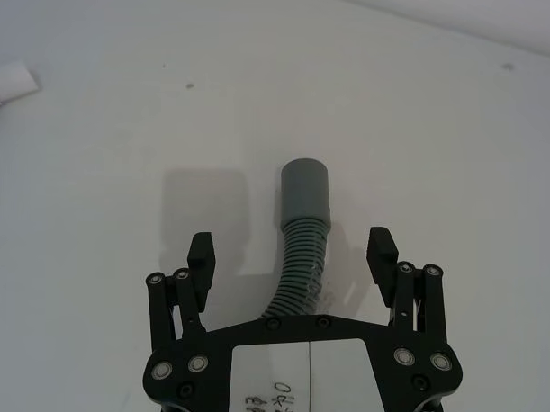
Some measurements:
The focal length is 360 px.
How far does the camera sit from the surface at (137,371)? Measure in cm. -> 18.3 centimeters
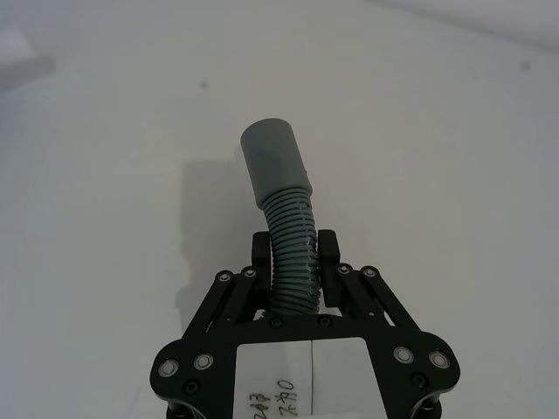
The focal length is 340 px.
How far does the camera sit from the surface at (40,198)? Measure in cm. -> 21.5 centimeters
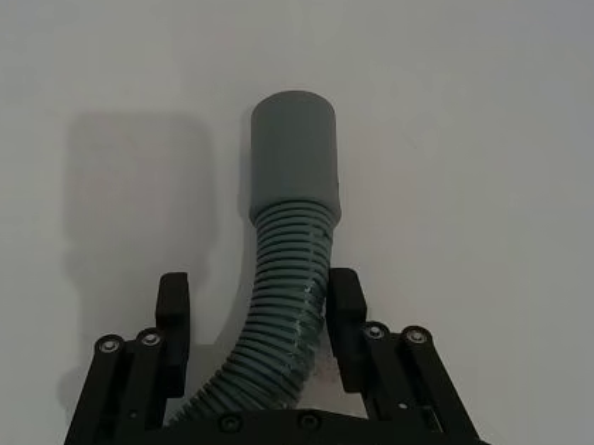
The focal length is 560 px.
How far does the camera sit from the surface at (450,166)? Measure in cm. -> 20.8 centimeters
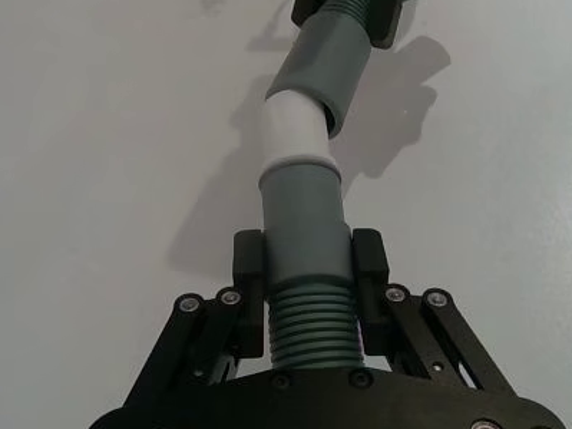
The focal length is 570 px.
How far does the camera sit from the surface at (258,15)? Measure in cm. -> 32.1 centimeters
